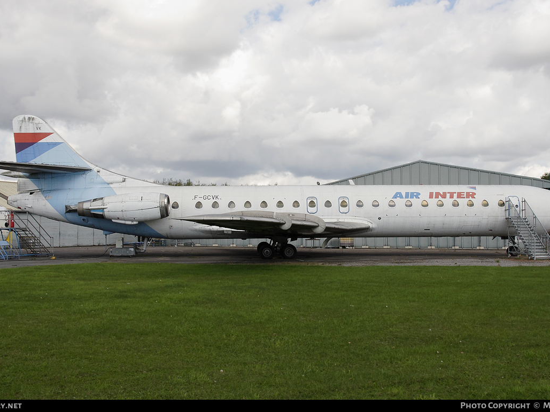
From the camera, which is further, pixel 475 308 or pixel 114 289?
pixel 114 289

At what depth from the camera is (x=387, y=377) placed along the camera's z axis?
5.03 metres

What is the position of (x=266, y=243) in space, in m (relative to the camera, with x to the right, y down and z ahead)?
(-0.40, 1.91, 21.72)

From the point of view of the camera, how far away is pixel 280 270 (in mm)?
15655

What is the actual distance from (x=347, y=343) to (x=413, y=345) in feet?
3.09

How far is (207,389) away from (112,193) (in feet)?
60.3

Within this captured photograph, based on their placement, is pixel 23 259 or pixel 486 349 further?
pixel 23 259

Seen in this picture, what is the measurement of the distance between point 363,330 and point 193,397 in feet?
11.3

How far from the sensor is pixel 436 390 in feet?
15.2

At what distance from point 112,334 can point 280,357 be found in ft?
9.60

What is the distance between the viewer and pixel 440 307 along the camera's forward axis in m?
8.69

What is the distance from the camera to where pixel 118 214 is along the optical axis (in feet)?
66.8

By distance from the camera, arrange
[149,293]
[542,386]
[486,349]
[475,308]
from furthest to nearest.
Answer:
[149,293], [475,308], [486,349], [542,386]

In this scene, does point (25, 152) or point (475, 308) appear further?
point (25, 152)

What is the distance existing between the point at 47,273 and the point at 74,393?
469 inches

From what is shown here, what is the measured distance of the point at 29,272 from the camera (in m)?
15.3

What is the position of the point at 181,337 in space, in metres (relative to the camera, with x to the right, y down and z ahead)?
(-1.47, 2.07, 6.76)

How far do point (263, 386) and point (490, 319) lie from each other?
4940mm

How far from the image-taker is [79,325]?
7.52 meters

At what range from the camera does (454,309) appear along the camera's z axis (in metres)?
8.47

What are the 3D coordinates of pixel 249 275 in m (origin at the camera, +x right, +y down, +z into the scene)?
(-0.85, 2.31, 14.22)

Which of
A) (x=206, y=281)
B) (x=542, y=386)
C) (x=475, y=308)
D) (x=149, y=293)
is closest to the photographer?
(x=542, y=386)

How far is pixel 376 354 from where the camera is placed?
19.1 ft
